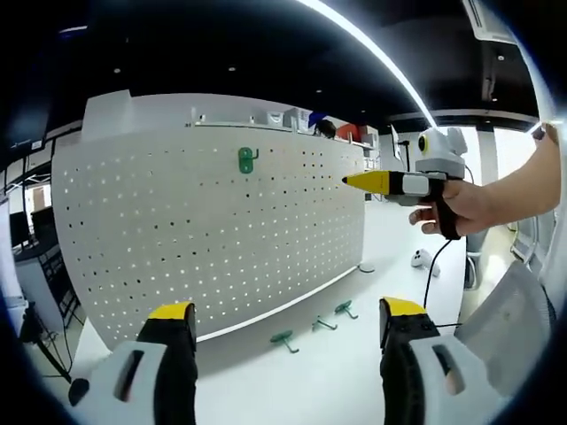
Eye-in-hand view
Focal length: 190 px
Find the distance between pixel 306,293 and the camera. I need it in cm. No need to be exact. Approximately 43 centimeters.
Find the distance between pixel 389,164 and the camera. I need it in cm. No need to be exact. Approximately 475 centimeters.
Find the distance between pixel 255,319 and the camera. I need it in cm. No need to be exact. Approximately 35 centimeters.
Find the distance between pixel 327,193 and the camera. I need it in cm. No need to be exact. Approximately 42 centimeters.
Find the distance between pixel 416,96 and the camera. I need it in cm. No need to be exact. Approximately 222 centimeters.
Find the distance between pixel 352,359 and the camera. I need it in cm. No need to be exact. Approximately 23 centimeters.
